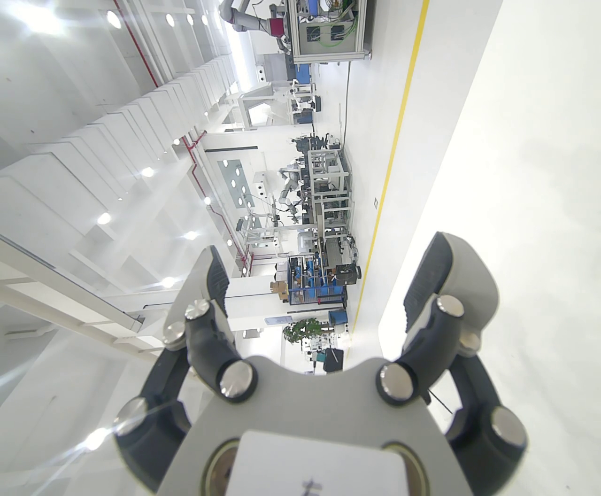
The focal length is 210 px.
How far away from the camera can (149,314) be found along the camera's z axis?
4772mm

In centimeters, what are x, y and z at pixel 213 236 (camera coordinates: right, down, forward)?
(-313.1, 12.9, 621.0)

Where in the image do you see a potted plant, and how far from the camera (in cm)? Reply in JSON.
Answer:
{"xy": [302, 328], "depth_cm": 557.9}

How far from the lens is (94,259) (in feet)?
11.623

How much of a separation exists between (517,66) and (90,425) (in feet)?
22.071

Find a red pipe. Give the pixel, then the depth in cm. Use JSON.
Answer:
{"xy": [137, 47], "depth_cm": 425.1}

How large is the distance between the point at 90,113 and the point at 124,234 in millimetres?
2115

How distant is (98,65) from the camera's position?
3.650m

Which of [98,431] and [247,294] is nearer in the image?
[98,431]

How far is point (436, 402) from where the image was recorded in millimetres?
433

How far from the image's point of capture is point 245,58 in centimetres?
592.3

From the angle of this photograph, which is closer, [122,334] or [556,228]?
[556,228]

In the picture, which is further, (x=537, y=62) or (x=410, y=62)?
(x=410, y=62)

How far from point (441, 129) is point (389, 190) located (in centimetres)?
102.8

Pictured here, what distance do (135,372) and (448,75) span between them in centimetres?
716.5

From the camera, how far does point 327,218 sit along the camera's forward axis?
4.288 m

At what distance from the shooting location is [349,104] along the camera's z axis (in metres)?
3.473

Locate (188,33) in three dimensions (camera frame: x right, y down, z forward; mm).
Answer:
(-3190, -4854, 5117)

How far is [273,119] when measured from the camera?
6079mm
